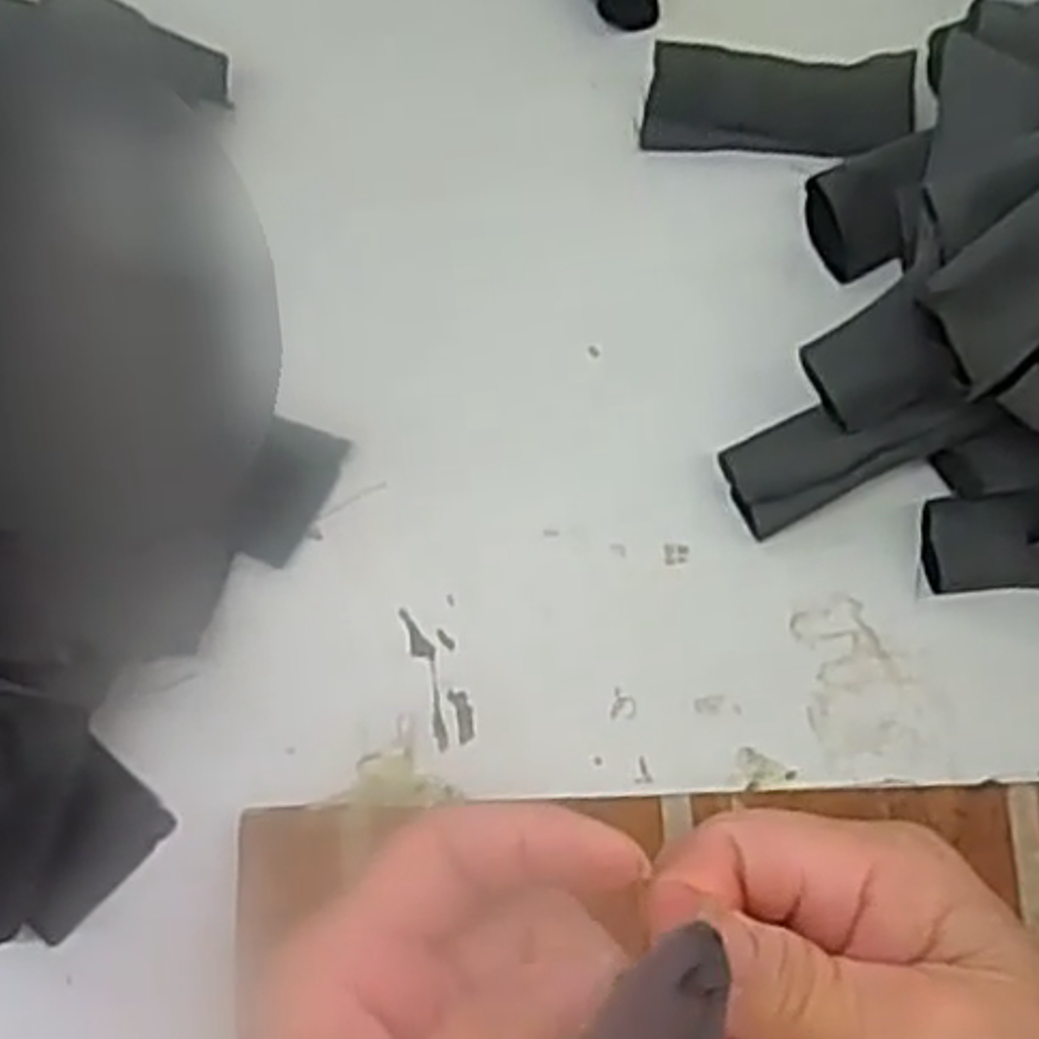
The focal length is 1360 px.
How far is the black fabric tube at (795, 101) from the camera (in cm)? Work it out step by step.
Edges: (646, 96), (914, 108)
Actual size ≈ 10.2 cm
Size in the image = √((914 − 646)² + (108 − 96)²) = 268 px
Depth = focal length × actual size ÷ size in the image = 1360 × 10.2 ÷ 268 = 51.8 cm
